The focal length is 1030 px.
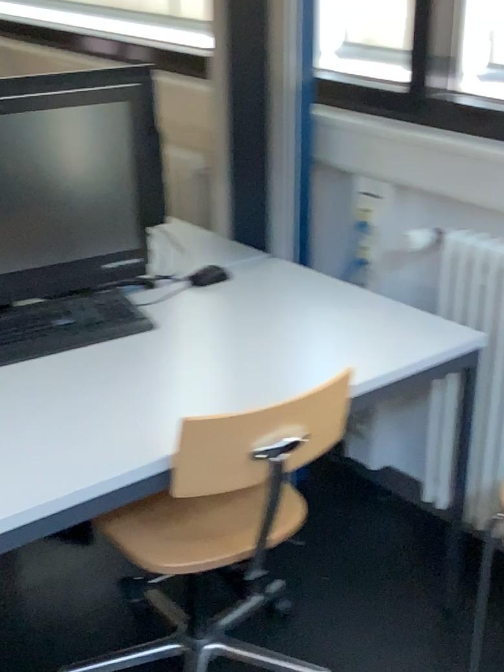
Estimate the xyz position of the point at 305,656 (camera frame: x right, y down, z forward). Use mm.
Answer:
(121, 730, 2295)

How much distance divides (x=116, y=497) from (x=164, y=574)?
15.8 inches

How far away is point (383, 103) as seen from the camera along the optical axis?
2.67 meters

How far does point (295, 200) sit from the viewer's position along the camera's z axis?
110 inches

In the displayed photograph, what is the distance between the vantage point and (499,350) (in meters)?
2.41

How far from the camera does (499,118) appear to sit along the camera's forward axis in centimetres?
244

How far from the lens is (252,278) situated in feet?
8.26

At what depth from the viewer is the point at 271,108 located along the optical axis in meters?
2.53

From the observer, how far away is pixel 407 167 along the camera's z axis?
8.44 ft

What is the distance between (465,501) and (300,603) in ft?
1.62

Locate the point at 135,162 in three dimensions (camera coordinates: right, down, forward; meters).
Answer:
(-0.25, -0.37, 2.24)

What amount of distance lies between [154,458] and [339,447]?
4.66ft

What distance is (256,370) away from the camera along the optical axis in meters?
2.00

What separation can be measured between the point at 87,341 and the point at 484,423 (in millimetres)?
989

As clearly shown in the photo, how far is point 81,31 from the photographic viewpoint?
3897 mm

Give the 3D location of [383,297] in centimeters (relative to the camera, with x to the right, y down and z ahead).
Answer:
(34, -10, 268)
